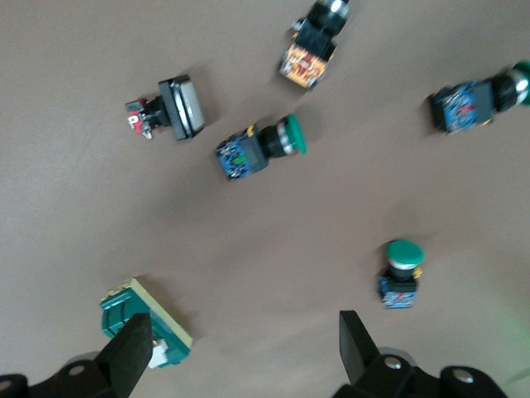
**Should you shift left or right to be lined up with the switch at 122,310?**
Left

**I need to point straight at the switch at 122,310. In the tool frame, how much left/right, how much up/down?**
Left 14.8 centimeters; down 8.5 centimeters

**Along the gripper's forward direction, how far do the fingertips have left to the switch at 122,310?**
18.5 centimeters

